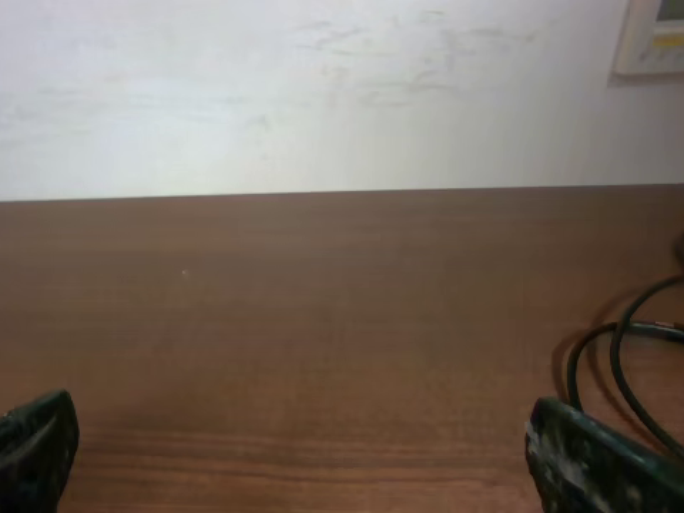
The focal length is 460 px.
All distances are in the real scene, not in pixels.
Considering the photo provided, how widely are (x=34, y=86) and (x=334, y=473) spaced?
0.576m

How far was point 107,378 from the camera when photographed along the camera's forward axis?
1.084 feet

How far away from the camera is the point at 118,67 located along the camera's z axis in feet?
1.759

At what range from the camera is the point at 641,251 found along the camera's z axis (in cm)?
48.5

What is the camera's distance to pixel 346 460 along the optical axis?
0.906 ft

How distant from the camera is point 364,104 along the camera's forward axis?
570 mm

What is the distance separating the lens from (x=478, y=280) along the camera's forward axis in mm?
442

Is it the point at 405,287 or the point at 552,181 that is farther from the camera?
the point at 552,181

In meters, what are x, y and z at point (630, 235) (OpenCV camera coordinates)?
(0.306, -0.022, 0.515)

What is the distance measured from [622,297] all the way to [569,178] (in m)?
0.254

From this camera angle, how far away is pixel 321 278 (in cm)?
44.5

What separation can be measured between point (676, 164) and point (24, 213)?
853mm

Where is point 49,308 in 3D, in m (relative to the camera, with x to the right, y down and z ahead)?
(-0.270, 0.048, 0.405)

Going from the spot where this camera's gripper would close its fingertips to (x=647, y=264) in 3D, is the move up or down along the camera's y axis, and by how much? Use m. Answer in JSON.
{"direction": "up", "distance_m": 0.027}

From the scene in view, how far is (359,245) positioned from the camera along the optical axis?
500mm

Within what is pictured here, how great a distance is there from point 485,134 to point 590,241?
184mm

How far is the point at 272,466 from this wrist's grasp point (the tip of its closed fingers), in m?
0.202

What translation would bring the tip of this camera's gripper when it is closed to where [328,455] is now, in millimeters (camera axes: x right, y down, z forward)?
(-1, 86, 185)

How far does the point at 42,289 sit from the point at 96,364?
0.471ft

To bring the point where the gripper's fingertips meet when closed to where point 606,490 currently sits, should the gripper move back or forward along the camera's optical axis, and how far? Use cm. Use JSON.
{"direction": "back", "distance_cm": 1.9}

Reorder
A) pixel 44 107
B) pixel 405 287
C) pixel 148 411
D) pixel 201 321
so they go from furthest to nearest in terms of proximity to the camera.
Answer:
1. pixel 44 107
2. pixel 405 287
3. pixel 201 321
4. pixel 148 411

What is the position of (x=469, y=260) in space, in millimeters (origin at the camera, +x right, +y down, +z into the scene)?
(126, 4, 472)

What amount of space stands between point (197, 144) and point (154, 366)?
13.33 inches

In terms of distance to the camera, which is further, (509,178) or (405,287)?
(509,178)

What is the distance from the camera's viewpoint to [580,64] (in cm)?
55.5

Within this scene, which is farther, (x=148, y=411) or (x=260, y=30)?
(x=260, y=30)

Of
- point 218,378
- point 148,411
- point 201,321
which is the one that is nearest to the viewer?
point 148,411
